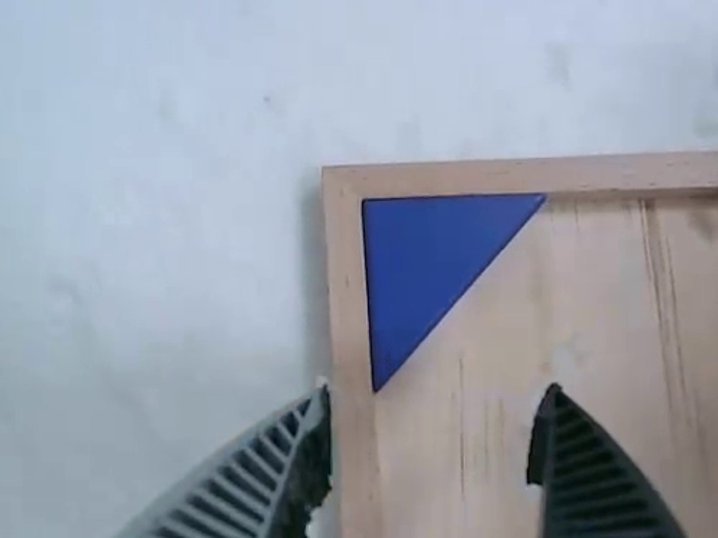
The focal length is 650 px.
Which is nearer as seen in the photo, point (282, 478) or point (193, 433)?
point (282, 478)

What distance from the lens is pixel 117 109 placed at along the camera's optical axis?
0.529 feet

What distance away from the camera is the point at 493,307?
155 mm

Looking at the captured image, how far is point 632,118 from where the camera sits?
0.164 meters

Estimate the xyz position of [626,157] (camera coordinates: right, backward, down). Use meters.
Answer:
(0.064, -0.157, -0.027)

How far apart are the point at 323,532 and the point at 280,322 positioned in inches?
1.91

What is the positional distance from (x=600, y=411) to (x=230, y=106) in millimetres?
114

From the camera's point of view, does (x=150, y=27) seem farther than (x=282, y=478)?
Yes

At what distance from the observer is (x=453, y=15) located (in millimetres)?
169

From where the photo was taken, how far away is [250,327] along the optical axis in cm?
15.4

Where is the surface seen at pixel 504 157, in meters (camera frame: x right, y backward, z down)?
(0.036, -0.163, -0.028)

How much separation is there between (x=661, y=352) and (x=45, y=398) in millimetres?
142

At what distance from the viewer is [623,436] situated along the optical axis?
0.488 feet

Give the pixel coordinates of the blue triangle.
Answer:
(425, 258)

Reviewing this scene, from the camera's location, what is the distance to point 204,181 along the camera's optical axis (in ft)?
0.522

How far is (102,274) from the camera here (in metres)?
0.155

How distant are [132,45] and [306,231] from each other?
0.064 metres
